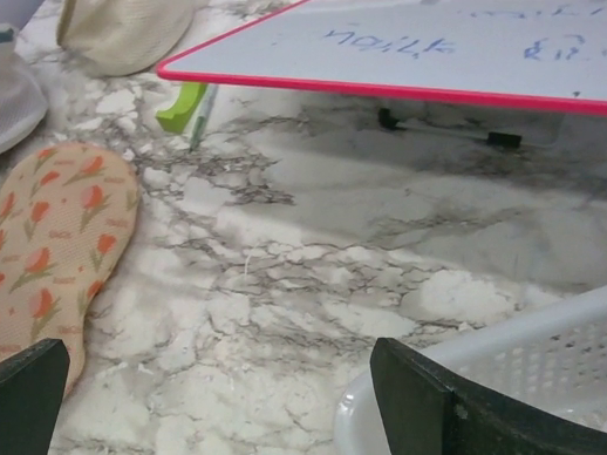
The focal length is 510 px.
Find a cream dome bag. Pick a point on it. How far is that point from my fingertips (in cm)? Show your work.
Where the fingertips would meet: pixel (215, 347), depth ≈ 14.9 cm
Cream dome bag: pixel (123, 32), depth ≈ 59.4 cm
Ahead = object depth − fingertip depth = 59.4 − 14.9 = 44.5 cm
Right of the fingertips ≈ -12.9 cm
Down from the fingertips ≈ -31.5 cm
Total distance = √(ahead² + right² + down²) = √(44.5² + (-12.9)² + (-31.5)²) = 56.0 cm
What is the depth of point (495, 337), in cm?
28.2
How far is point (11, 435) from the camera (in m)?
0.111
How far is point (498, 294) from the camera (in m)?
0.392
